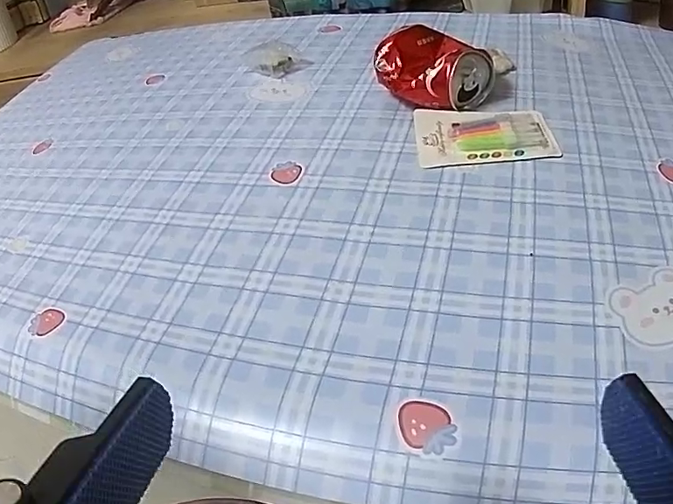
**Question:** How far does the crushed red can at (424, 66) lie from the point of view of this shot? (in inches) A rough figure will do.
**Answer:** 17 in or so.

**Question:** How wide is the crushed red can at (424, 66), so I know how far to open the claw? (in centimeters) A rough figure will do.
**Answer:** Roughly 11 cm.

